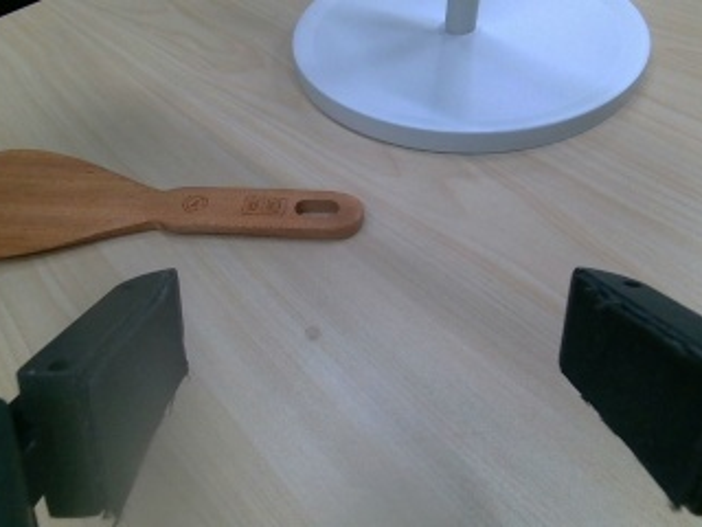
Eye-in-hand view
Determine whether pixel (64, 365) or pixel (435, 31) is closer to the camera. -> Closer: pixel (64, 365)
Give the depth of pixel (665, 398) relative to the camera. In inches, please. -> The camera is 2.9 inches from pixel (665, 398).
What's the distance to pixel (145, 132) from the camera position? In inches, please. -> Looks like 10.6 inches.
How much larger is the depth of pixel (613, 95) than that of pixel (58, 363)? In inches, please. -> by 7.2 inches
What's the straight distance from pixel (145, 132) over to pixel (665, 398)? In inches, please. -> My estimate is 10.8 inches.
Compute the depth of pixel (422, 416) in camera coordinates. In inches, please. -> Roughly 6.5 inches.
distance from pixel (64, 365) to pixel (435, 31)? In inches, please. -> roughly 11.5 inches
